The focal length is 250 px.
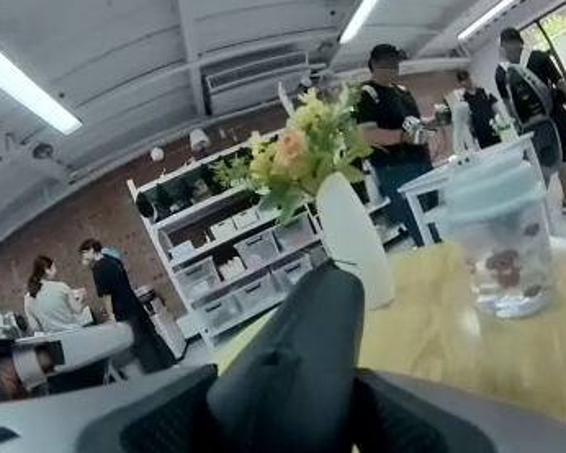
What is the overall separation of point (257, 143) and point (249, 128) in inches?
129.79

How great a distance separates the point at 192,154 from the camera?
10.575 ft

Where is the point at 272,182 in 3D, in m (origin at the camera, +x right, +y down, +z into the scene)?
(-0.016, -0.065, 0.361)

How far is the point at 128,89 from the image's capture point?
205.0 centimetres

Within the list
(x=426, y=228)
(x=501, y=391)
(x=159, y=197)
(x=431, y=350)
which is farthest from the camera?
(x=159, y=197)

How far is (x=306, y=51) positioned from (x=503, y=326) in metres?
3.50

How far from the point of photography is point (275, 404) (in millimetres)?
75

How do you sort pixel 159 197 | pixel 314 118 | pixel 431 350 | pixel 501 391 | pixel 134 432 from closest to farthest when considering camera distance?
pixel 134 432 < pixel 501 391 < pixel 431 350 < pixel 314 118 < pixel 159 197

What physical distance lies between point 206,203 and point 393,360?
256.8 cm

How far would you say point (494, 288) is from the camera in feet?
0.63

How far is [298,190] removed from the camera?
14.02 inches

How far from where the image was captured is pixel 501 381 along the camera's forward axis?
136 millimetres

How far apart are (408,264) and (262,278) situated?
2.21 meters

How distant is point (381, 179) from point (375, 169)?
0.09 meters

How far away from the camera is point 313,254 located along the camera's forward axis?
282.1cm

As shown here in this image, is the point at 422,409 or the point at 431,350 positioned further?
the point at 431,350

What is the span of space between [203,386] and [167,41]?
2900 millimetres

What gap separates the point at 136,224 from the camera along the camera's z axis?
3.01 metres

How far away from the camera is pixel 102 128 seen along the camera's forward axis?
262.1 cm

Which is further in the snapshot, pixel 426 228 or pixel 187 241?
pixel 187 241

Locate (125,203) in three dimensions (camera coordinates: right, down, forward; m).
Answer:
(-2.111, -0.334, 2.998)

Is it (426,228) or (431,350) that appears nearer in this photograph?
(431,350)

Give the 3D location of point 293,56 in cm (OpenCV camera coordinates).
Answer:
(12.4, -213.6, 279.0)
